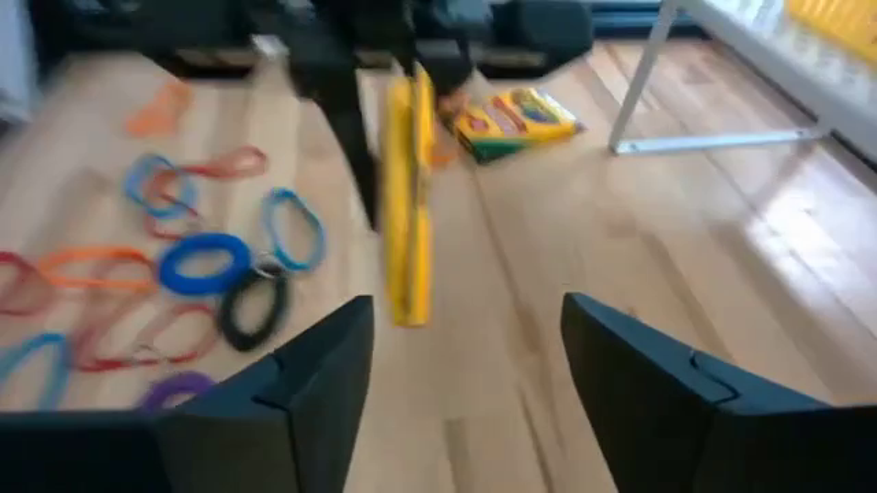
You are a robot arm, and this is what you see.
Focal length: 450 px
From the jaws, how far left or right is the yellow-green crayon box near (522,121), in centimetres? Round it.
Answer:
7 cm to the right to line up with the yellow-green crayon box near (522,121).
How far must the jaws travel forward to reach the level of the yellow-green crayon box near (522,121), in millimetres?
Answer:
306 mm forward.
